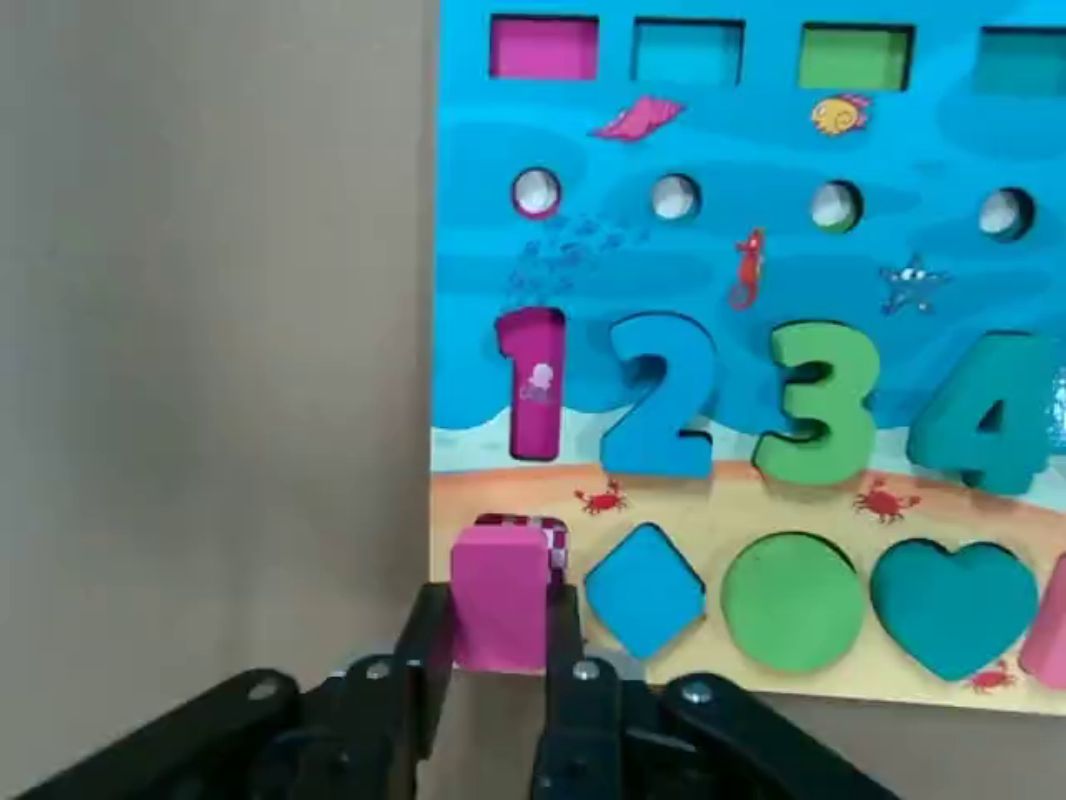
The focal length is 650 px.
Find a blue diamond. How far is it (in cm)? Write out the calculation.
Pixel: (645, 590)
Edge pixels: (611, 552), (680, 633)
Span in the image = sqrt((680 - 611)**2 + (633 - 552)**2) = 106 px
Real span ~ 2.8 cm
Depth = focal length * real span / span in the image = 650 * 2.8 / 106 = 17.2 cm
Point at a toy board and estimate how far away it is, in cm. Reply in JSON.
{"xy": [485, 250], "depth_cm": 15.7}
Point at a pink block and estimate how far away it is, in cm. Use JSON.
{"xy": [502, 587], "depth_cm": 14.8}
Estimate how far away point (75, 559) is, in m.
0.18
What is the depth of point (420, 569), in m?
0.18
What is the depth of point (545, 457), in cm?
16.5
